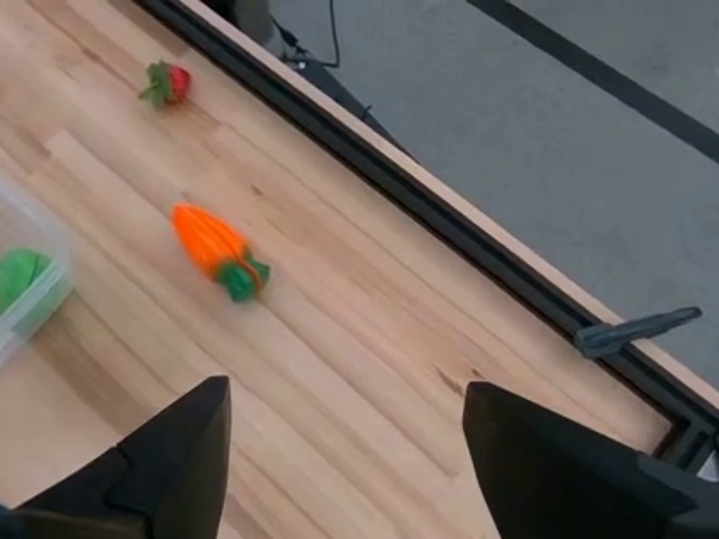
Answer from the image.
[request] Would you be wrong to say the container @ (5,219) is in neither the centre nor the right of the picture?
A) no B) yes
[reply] A)
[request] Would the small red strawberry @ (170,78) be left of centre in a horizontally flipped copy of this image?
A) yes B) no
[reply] B)
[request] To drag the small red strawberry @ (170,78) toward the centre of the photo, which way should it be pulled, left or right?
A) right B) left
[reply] A)
